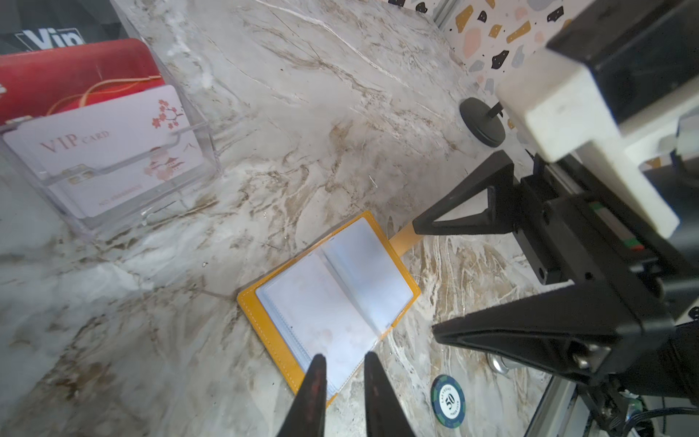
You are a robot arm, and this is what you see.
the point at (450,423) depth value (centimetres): 22.5
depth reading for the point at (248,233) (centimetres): 21.6
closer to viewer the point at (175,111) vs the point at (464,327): point at (464,327)
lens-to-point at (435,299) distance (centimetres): 27.9
